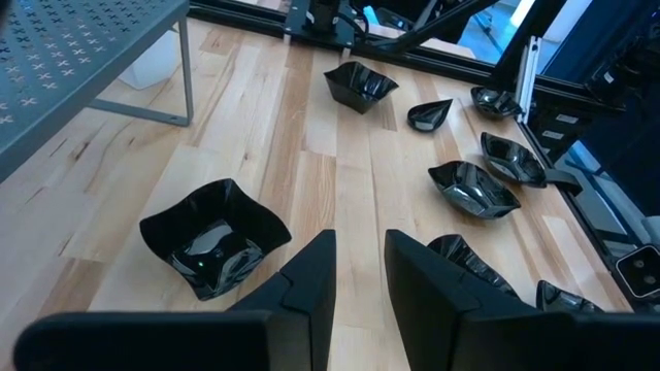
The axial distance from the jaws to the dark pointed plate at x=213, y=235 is 6.1 inches.
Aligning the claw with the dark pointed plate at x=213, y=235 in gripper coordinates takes 4.4 inches left and 3.1 inches down.
